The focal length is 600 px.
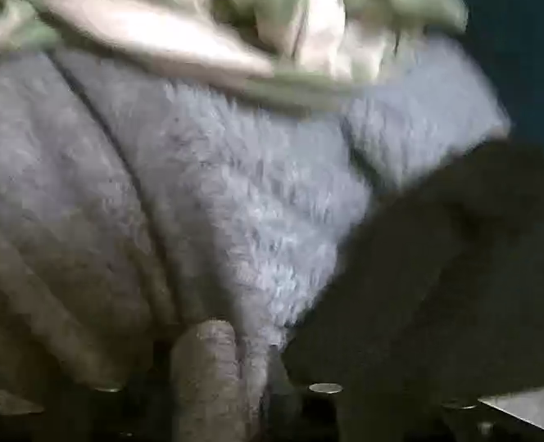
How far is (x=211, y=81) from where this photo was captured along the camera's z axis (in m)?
0.177

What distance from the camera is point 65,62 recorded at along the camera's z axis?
0.172 meters

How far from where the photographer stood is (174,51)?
16.7cm

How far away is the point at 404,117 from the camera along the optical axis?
0.224 meters

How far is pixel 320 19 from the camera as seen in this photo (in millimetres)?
183

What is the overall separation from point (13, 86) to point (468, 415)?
0.503 feet

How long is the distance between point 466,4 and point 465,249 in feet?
0.427

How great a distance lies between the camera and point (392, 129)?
219 millimetres

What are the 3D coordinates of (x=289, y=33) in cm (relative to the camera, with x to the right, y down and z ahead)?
(0.6, -5.6, 17.9)

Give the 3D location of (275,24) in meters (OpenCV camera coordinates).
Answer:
(0.002, -0.058, 0.177)

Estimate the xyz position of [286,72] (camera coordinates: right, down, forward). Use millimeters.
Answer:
(5, -45, 185)

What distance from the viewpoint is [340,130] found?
21.1 cm

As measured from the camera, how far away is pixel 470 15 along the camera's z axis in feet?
0.880

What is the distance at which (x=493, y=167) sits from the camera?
21.1 centimetres
